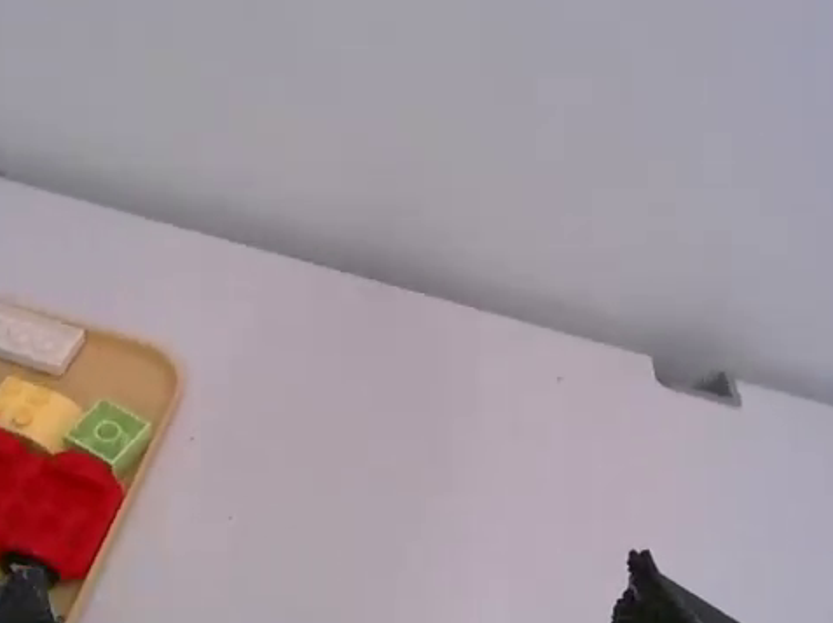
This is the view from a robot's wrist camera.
From the hand's current position, the pale yellow block at x=28, y=409 is to the left.
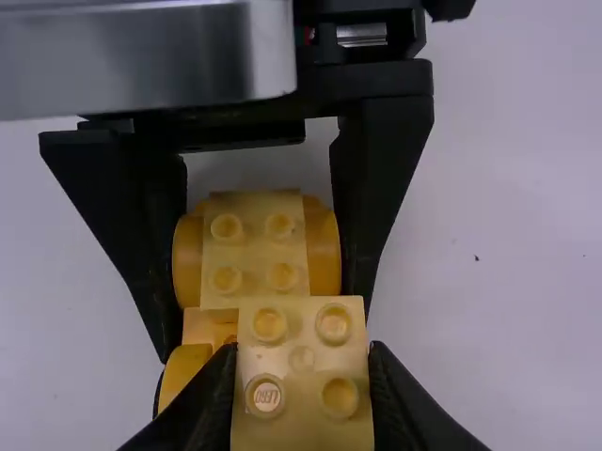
From the hand's current position, the studded block at x=255, y=247 is to the left.
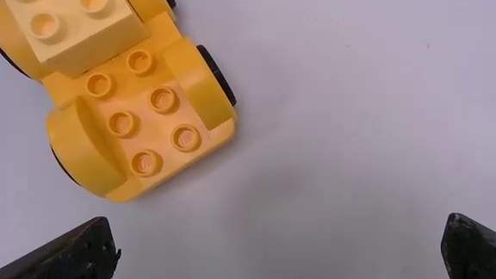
From the hand's current position, the pale yellow block at x=74, y=1 is to the left.
